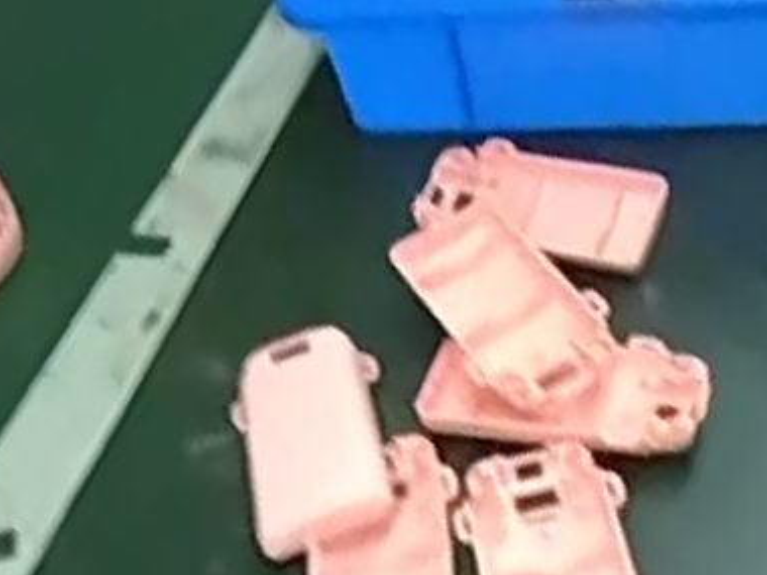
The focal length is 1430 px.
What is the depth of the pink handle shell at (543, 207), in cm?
56.8
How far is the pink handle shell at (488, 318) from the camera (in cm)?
51.9
